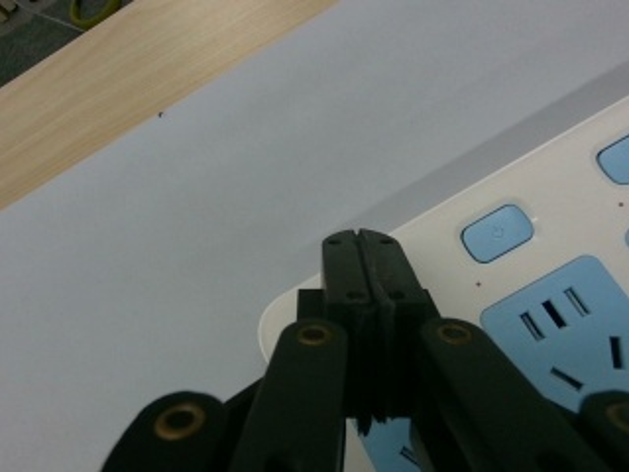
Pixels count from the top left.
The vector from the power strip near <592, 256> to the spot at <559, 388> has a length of three centimetres.
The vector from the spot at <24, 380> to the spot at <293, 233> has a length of thirteen centimetres.
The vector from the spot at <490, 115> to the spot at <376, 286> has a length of eleven centimetres.
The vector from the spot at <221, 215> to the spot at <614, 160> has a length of thirteen centimetres.
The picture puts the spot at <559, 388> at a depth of ten centimetres.
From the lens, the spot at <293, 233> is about sixteen centimetres away.
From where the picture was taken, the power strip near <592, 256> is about eleven centimetres away.
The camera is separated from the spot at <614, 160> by eleven centimetres.
